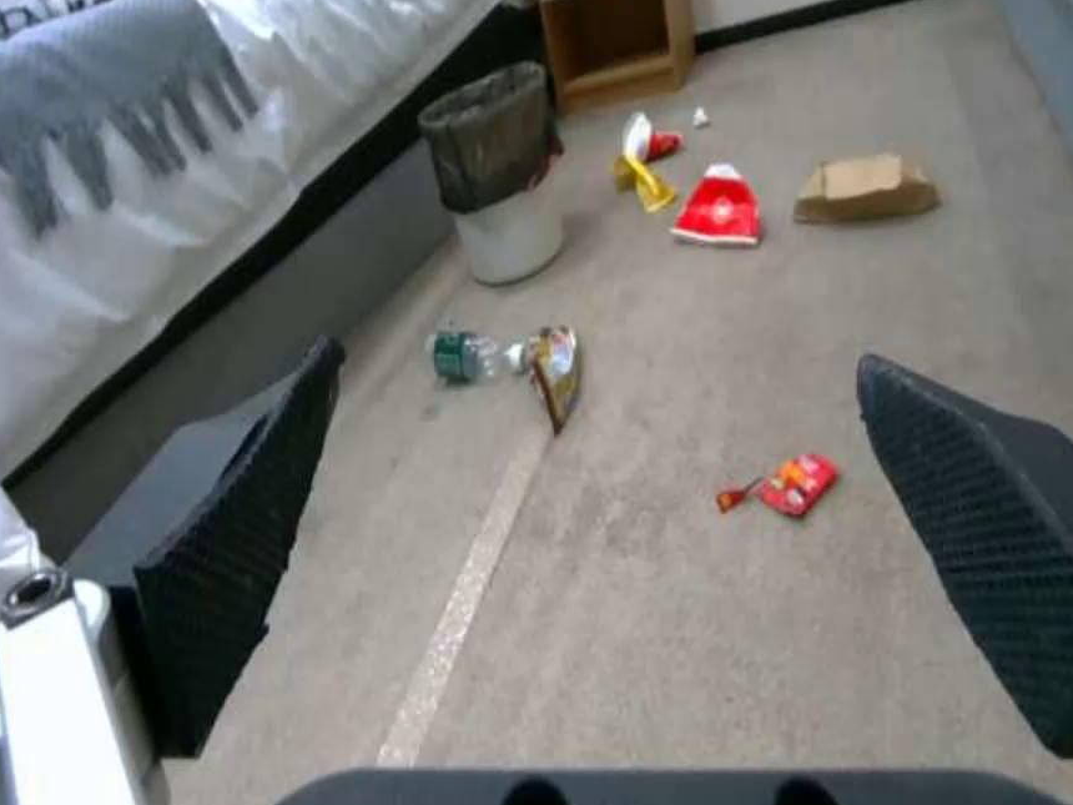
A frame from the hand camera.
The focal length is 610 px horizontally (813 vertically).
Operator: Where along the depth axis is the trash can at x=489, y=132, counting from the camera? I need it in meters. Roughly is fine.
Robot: I'd say 1.06 meters.
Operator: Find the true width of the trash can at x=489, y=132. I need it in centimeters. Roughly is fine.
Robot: My estimate is 21 centimeters.
